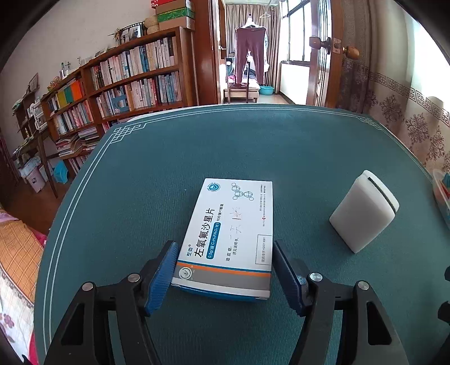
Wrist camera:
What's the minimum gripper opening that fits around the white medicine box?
My estimate is 6.3 cm.
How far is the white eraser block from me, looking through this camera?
Estimated at 10.3 cm.
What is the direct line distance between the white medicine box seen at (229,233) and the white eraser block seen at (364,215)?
roughly 10.7 cm
